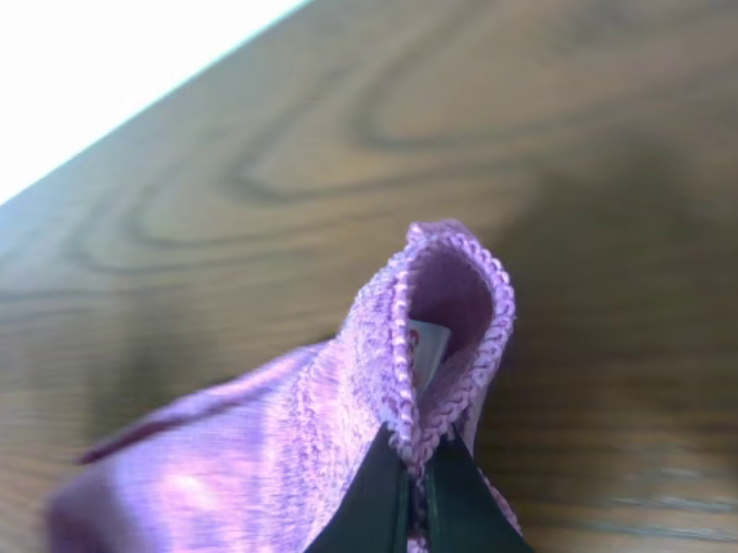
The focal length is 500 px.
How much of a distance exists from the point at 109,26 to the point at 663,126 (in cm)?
35.1

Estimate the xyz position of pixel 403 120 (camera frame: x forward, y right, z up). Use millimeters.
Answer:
(213, 15, 67)

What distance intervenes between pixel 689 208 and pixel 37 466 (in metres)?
0.406

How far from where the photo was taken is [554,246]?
0.156 meters

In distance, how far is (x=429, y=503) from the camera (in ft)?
0.224

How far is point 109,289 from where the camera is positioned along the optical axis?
0.348 m

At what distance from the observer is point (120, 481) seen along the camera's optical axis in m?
0.254

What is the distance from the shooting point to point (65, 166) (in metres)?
0.469

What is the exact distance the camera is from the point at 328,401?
181 mm

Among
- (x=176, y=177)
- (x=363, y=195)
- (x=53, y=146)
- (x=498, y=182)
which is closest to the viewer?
(x=498, y=182)

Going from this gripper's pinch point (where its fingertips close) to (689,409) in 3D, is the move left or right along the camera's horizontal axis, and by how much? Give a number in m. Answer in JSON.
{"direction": "right", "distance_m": 0.075}

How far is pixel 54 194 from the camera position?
46.8 cm

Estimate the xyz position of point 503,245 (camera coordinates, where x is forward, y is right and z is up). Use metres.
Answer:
(0.168, 0.046, 0.011)

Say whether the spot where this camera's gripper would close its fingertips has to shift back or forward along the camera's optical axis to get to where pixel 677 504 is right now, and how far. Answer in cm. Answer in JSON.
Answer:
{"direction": "forward", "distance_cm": 2.4}

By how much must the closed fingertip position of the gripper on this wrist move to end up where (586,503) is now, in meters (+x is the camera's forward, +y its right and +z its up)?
(0.038, 0.052, -0.028)

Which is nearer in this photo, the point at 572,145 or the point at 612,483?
the point at 612,483

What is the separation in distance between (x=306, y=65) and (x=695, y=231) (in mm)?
211

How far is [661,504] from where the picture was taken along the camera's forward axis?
0.121m

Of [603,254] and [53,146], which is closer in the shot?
[603,254]

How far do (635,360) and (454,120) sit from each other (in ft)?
0.370

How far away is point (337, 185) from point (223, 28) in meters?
0.171

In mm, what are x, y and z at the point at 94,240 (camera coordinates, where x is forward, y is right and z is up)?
(386, -202, 27)

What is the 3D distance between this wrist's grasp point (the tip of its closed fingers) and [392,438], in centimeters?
1.5

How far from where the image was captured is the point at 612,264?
0.143m

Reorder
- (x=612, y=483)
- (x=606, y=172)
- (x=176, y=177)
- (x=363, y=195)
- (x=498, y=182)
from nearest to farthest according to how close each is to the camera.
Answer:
(x=612, y=483), (x=606, y=172), (x=498, y=182), (x=363, y=195), (x=176, y=177)

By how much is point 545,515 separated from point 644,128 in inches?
4.71

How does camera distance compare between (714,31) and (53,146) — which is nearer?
(714,31)
